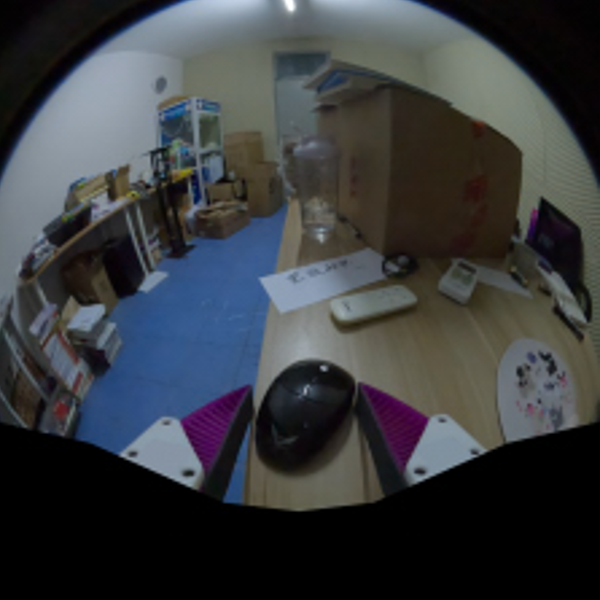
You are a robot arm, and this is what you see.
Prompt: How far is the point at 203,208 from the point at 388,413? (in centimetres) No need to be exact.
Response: around 285 centimetres

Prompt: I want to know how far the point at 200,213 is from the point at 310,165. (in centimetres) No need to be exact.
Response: around 239 centimetres

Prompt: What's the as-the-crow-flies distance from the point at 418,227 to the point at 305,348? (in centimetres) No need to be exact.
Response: around 30 centimetres

